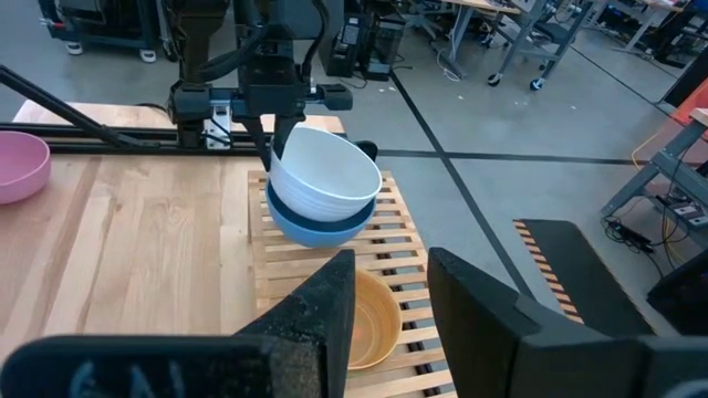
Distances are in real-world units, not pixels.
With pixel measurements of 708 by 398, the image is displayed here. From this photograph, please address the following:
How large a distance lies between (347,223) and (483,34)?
4797 millimetres

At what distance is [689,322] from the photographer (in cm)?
182.8

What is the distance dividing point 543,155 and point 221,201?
2826 mm

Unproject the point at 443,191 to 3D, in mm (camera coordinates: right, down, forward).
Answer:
(559, -61, 2275)

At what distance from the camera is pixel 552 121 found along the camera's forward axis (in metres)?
3.367

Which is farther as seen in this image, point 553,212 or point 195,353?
point 553,212

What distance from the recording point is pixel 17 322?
504 mm

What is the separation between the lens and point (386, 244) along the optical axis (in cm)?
53.9

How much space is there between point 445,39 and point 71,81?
11.830ft

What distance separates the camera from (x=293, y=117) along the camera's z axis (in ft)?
1.257

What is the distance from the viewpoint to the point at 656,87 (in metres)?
4.785

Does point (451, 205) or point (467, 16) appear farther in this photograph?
point (467, 16)

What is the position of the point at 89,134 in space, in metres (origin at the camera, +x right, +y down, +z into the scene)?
(-0.571, -0.144, 0.760)

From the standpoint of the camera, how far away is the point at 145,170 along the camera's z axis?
2.462 feet

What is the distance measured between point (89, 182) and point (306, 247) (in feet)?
1.724

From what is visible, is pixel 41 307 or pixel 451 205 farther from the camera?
pixel 451 205

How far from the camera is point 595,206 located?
8.293 ft

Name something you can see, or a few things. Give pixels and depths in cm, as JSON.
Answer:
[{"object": "white bowl", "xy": [324, 175], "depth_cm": 50.7}, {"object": "blue bowl", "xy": [315, 224], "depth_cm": 43.0}]
